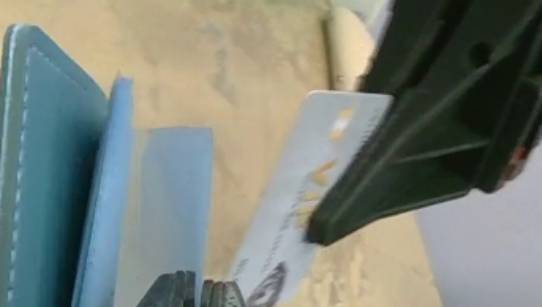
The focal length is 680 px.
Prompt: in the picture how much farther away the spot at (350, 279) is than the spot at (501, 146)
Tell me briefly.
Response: About 264 mm.

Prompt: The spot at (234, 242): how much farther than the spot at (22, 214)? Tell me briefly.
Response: About 284 mm further away.

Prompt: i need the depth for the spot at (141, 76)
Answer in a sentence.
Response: Its depth is about 361 mm.

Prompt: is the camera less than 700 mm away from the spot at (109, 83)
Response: Yes

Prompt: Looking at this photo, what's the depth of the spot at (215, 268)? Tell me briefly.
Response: Around 367 mm.

